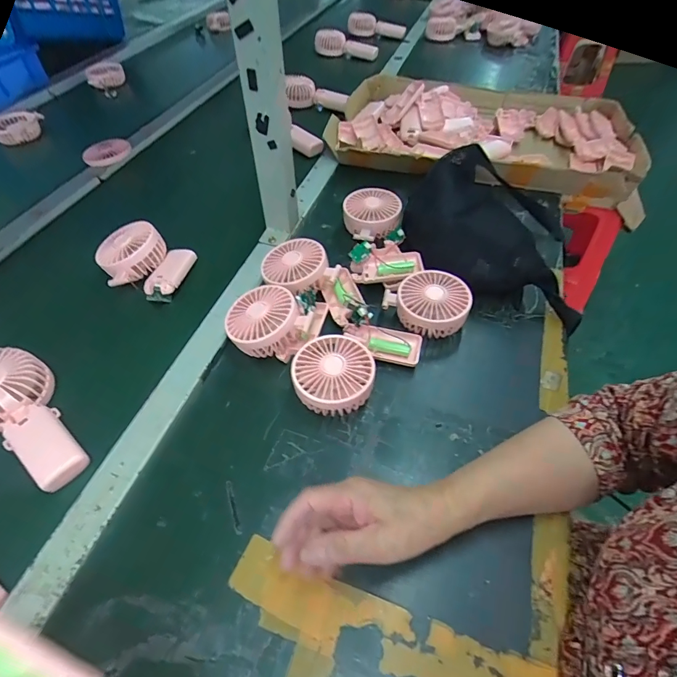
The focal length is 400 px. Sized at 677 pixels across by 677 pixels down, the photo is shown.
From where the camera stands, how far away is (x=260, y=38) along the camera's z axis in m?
0.427

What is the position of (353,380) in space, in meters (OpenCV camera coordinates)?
(0.016, 0.044, 0.411)

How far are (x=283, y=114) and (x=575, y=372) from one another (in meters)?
1.346

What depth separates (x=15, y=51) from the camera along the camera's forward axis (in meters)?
0.931

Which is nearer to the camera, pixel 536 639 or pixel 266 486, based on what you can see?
pixel 536 639

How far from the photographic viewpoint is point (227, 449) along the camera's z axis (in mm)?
417

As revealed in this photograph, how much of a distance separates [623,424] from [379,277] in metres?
0.312

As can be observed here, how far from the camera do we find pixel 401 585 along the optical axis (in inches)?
13.12

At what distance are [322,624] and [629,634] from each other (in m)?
0.209

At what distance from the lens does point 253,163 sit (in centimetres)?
54.7

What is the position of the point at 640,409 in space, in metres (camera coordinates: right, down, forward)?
(0.244, 0.057, 0.322)

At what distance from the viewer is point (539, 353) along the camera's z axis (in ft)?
1.580

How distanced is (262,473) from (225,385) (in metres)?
0.115

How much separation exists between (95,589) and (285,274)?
1.218ft

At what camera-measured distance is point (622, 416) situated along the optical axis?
0.343 metres

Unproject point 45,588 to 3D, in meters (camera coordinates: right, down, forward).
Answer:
(-0.245, 0.209, 0.332)

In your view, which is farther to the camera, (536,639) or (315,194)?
(315,194)

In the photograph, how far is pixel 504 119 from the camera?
83.9 centimetres

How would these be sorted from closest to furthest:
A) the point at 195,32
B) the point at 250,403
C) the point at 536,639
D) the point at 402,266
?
the point at 536,639, the point at 250,403, the point at 402,266, the point at 195,32

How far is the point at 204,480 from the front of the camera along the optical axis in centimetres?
39.5

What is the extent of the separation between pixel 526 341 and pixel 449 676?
1.151 ft

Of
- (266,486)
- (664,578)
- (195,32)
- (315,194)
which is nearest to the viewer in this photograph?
(664,578)
